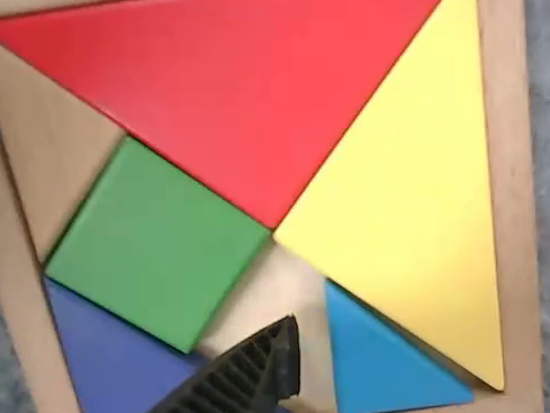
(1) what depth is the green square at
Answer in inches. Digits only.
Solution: 4.8
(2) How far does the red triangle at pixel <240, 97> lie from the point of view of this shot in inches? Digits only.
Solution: 4.6
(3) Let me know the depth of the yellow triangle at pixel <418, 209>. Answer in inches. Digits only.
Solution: 4.9
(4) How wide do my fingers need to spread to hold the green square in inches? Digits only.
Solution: 1.5
